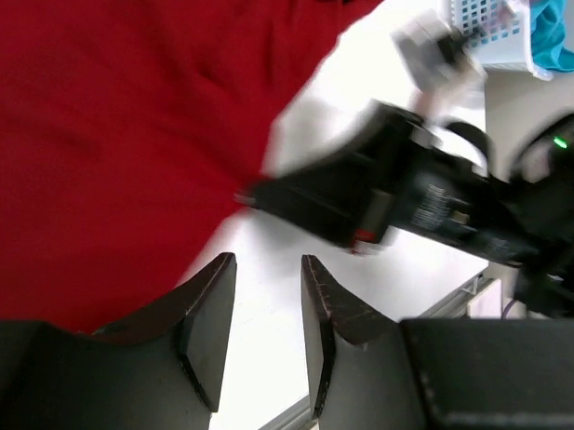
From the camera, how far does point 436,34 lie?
0.735ft

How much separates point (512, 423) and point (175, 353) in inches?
2.35

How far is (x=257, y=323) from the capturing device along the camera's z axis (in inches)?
11.32

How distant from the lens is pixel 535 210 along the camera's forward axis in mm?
216

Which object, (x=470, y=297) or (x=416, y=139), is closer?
(x=416, y=139)

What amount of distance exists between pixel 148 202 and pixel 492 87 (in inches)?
29.25

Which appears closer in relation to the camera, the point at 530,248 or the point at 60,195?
the point at 60,195

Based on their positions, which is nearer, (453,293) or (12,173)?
(12,173)

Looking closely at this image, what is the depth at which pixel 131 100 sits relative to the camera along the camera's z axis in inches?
8.36

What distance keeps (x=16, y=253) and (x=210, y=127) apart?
133mm

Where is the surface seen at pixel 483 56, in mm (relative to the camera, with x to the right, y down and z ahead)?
(291, -235, 546)

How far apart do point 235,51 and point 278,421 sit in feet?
0.978

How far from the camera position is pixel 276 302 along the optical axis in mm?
303

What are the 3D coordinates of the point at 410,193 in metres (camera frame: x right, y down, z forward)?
(0.079, -0.014, 0.236)

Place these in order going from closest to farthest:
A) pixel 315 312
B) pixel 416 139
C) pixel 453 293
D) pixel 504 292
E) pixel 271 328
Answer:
pixel 315 312, pixel 416 139, pixel 271 328, pixel 453 293, pixel 504 292

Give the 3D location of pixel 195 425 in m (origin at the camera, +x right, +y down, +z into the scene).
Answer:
(-0.023, 0.052, 0.088)

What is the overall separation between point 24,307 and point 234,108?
0.175 m

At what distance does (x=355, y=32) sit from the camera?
14.79 inches

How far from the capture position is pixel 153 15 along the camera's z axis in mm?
216

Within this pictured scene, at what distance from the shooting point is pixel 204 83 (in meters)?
0.241

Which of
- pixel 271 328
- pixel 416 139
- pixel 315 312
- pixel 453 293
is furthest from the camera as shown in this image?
pixel 453 293

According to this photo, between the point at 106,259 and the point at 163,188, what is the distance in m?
0.054

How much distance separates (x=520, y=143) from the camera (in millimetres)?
710
